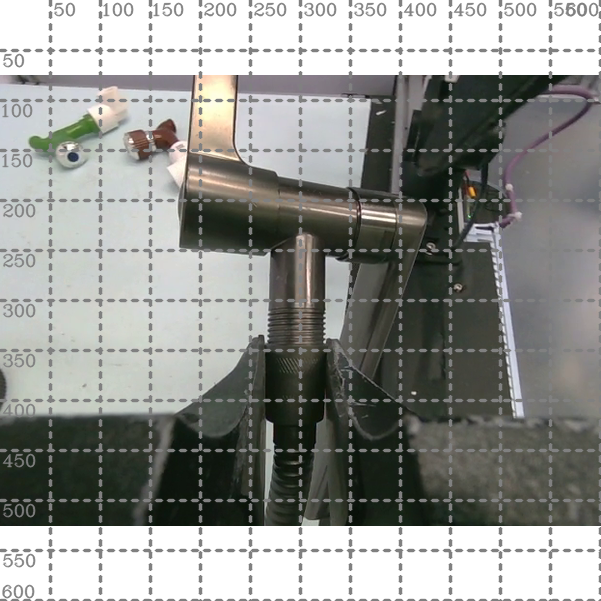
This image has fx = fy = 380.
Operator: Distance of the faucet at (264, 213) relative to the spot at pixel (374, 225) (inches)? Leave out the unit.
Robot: 1.5
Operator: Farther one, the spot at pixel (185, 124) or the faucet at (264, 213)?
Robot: spot at pixel (185, 124)
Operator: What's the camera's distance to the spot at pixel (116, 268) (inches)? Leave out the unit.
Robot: 17.9
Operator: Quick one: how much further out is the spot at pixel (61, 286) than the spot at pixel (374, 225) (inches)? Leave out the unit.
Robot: 12.4
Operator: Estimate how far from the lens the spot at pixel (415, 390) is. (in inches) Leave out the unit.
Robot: 13.7
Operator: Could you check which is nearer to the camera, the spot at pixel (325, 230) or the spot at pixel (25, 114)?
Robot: spot at pixel (325, 230)
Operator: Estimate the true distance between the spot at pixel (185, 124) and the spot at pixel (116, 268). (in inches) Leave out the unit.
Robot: 11.4
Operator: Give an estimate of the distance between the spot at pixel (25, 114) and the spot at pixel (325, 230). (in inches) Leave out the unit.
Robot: 30.3
